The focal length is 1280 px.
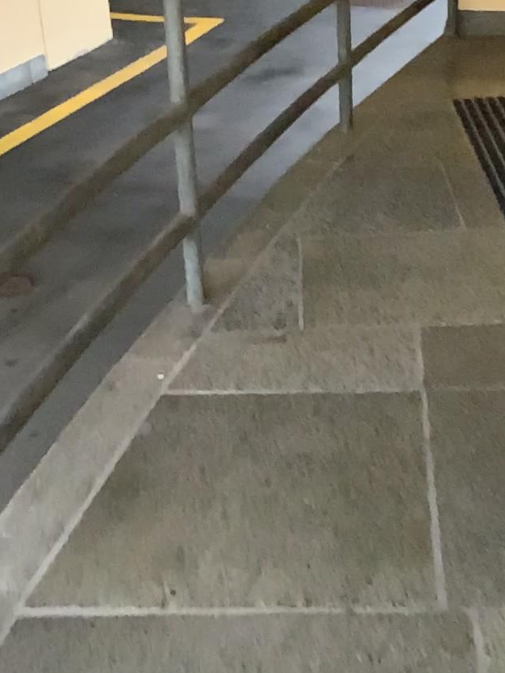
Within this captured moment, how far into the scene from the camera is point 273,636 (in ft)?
6.21

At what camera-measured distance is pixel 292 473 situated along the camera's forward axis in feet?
7.52

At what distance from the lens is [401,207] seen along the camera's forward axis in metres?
3.45

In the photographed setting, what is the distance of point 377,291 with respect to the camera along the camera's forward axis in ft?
9.69

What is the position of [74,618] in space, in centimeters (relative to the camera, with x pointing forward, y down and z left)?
(196, 42, 27)

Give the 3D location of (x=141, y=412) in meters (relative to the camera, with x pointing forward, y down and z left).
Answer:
(2.52, 0.15, 0.22)

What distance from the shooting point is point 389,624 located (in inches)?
74.8

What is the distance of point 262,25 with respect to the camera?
3.33m

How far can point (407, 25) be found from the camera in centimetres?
450

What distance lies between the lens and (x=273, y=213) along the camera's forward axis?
3.45 metres

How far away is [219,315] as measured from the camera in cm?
289
